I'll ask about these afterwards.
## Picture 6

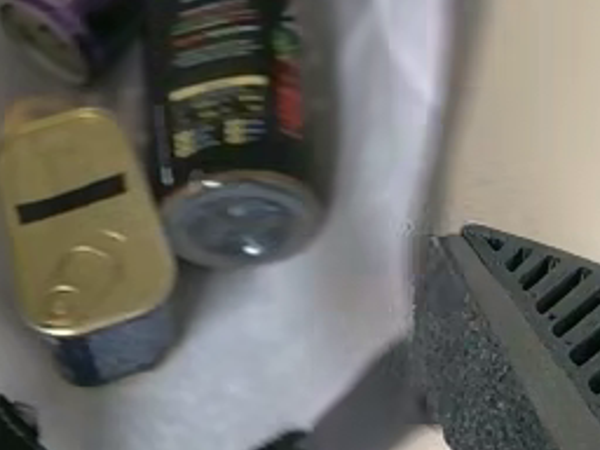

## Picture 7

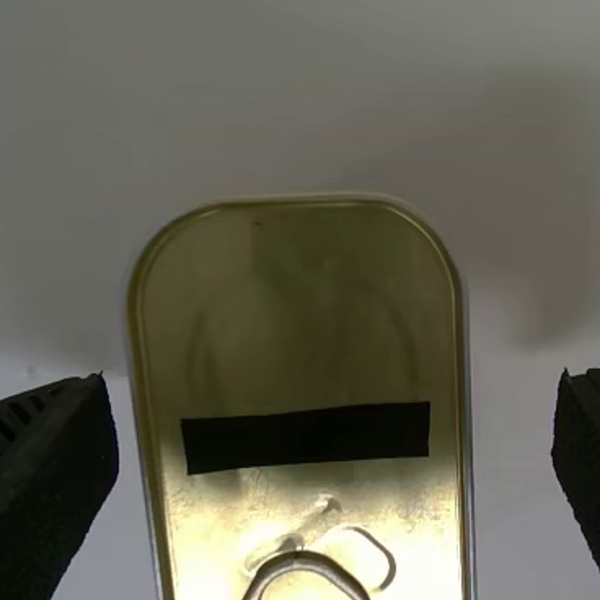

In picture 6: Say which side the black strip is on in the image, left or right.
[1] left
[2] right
[1] left
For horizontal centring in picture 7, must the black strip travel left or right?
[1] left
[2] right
[1] left
